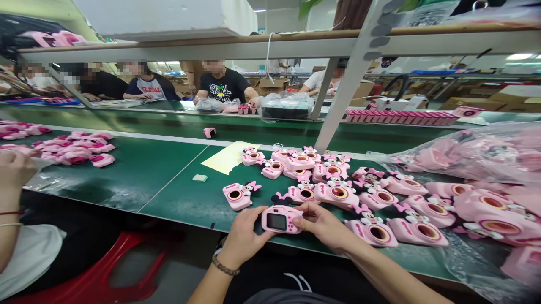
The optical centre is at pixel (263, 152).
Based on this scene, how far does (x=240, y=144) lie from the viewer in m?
0.662

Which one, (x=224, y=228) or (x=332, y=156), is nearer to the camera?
(x=224, y=228)

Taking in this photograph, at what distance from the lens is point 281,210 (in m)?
0.310

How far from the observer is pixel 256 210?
12.26 inches

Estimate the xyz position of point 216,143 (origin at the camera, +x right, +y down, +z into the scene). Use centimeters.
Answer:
(-24.6, -6.5, 68.8)

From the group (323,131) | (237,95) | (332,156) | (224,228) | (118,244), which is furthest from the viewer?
(237,95)

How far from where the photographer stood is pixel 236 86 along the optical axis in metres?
1.361

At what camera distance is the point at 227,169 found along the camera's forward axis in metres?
0.509

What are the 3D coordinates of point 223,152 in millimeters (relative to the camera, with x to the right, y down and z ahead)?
(-180, 1, 602)

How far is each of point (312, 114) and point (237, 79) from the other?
94.4 cm

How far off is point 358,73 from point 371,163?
1.475 feet

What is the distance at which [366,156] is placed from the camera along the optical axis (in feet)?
1.863

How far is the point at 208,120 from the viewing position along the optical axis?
113.4 centimetres

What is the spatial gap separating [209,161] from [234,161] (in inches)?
4.21

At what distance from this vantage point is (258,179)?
46.6 centimetres

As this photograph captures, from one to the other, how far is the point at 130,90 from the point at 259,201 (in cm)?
240.8

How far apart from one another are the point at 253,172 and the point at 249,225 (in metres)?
0.233

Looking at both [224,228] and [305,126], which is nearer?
[224,228]

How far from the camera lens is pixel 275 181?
0.463 m

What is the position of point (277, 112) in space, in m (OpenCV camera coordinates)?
(0.100, -0.375, 0.927)

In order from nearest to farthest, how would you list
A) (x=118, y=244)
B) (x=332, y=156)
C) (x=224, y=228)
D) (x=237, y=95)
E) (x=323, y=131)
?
(x=224, y=228)
(x=332, y=156)
(x=323, y=131)
(x=118, y=244)
(x=237, y=95)

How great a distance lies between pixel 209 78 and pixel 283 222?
1.681 metres
